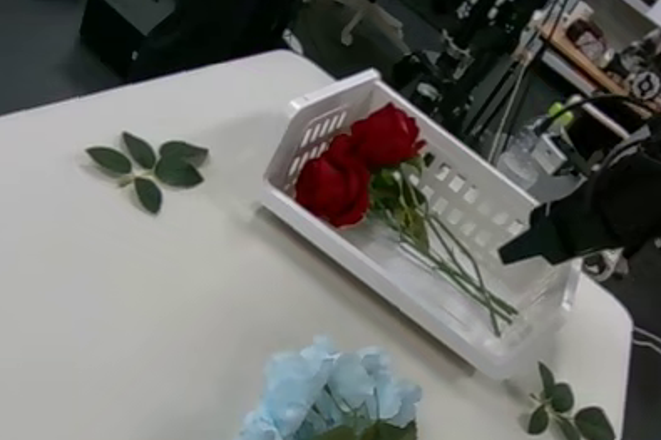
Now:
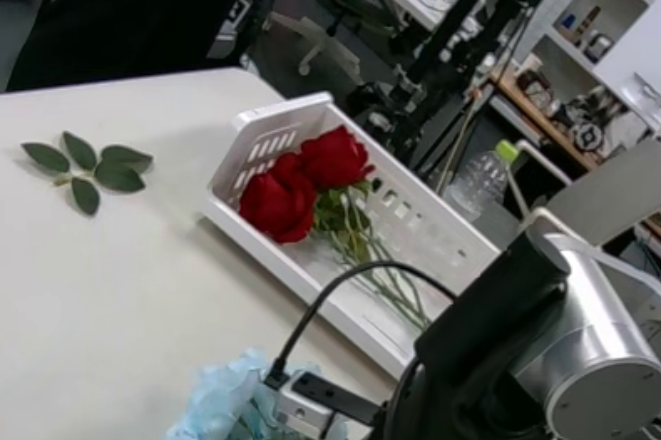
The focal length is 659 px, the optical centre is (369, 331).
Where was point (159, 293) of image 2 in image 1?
[225, 285]
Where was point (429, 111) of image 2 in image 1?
[477, 76]
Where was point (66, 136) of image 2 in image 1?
[125, 136]
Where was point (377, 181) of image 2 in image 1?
[429, 156]
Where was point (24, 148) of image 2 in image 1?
[88, 152]
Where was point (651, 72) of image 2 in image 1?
out of view
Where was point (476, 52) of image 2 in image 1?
[522, 12]
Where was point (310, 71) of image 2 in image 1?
[353, 40]
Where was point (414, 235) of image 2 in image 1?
[470, 207]
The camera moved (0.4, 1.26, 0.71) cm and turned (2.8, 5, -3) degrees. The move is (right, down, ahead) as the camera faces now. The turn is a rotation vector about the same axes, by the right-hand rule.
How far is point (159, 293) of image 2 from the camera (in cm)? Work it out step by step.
Same point in image 1: (225, 285)
Lens distortion: small
Corrected for the turn = (225, 285) rotated by (-2.8, -5, 3) degrees = (166, 307)
Disparity in y = 307 - 293 = 14 px
Pixels from centre = 307 - 331 = -24 px
Depth = (focal length * move down - pixels from centre * move ahead) / disparity = (659 * 1.26 - (-24) * 0.71) / 14 = (830.34 - (-17.04)) / 14 = 847.38 / 14 = 60.5 cm
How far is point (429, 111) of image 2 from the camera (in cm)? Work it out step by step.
Same point in image 1: (477, 76)
Lens distortion: small
Corrected for the turn = (477, 76) rotated by (-2.8, -5, 3) degrees = (429, 119)
Disparity in y = 119 - 111 = 8 px, too small to triangulate
Estimated depth: about 114.5 cm
